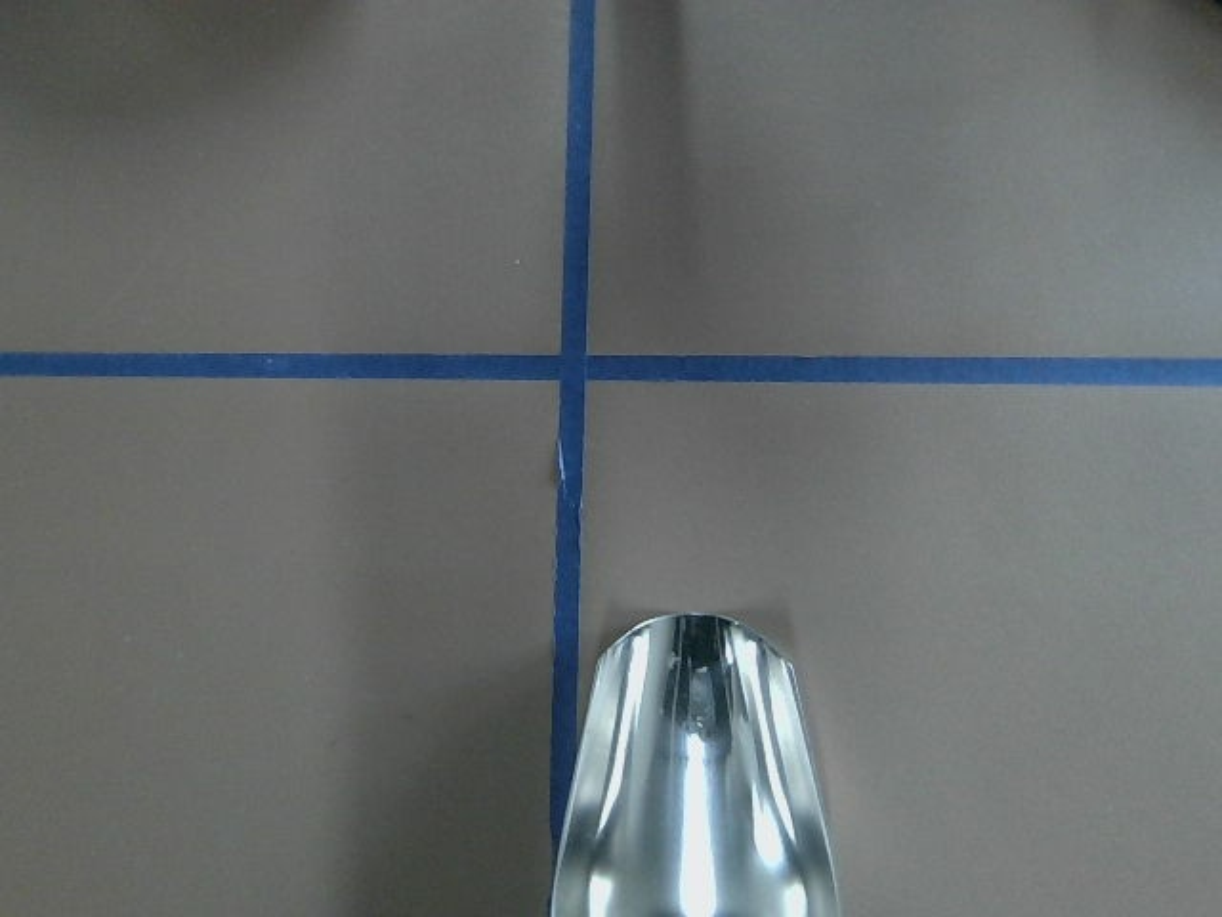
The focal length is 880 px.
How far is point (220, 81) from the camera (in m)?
0.363
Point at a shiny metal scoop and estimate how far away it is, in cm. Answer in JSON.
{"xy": [701, 740], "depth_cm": 32.1}
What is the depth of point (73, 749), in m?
0.364
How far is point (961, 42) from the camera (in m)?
0.335
